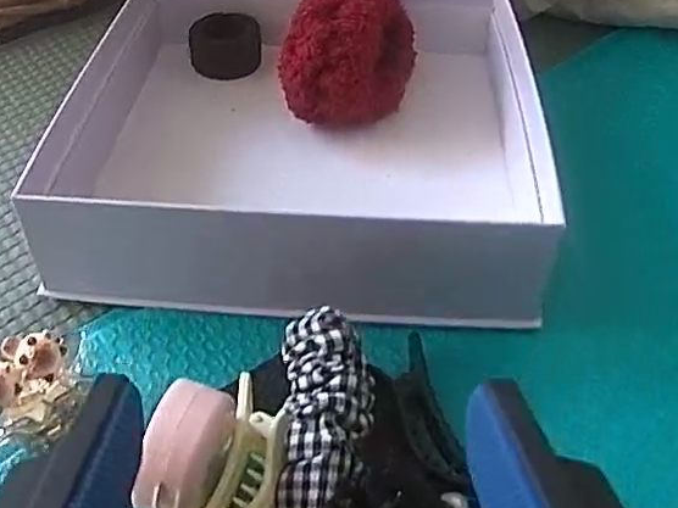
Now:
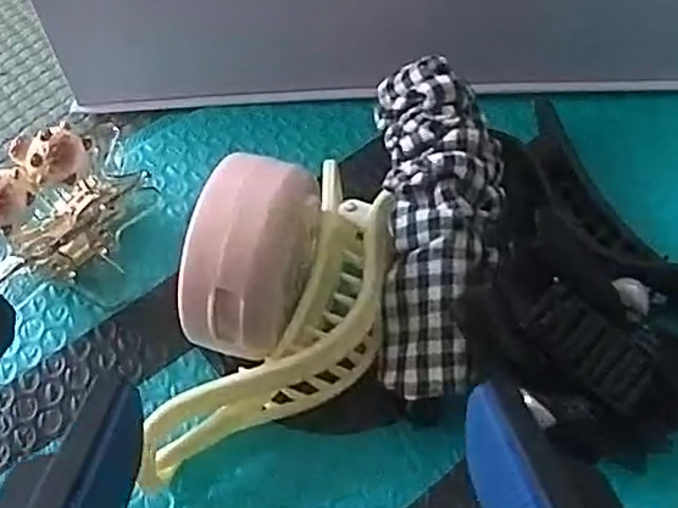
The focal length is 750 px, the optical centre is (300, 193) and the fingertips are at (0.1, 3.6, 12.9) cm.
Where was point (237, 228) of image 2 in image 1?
[178, 445]
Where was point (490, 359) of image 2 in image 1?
out of view
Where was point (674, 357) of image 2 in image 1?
out of view
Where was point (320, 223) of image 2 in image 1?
[235, 428]
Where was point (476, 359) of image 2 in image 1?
out of view
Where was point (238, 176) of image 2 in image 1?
[181, 403]
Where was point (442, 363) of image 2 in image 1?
out of view
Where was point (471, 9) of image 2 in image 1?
[367, 257]
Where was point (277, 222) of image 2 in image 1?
[206, 440]
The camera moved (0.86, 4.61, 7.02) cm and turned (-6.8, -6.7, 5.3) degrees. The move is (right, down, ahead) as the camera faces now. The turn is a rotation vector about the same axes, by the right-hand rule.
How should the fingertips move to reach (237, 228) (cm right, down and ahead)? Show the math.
In image 1: (178, 445)
Lens distortion: too large to triangulate
Estimated depth ≈ 16.7 cm
Right of the camera = (x - centre x) × depth / focal length = (237 - 300) × 16.7 / 750 = -1.4 cm
Down from the camera = (y - centre y) × depth / focal length = (228 - 193) × 16.7 / 750 = 0.8 cm
From the fingertips = (right, down, depth) - fingertips = (-1.4, 0.8, 16.7) - (0.1, 3.6, 12.9) = (-1.5, -2.8, 3.8) cm
If I closed now, would that point be between the fingertips? no
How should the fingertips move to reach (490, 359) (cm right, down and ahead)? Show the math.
In image 1: out of view, so can't triangulate
Estimated depth ≈ 16.6 cm
Right of the camera ≈ 4.4 cm
Down from the camera ≈ 3.8 cm
From the fingertips = (right, down, depth) - fingertips = (4.4, 3.8, 16.6) - (0.1, 3.6, 12.9) = (4.3, 0.2, 3.7) cm
If I closed now, would that point be between the fingertips? no
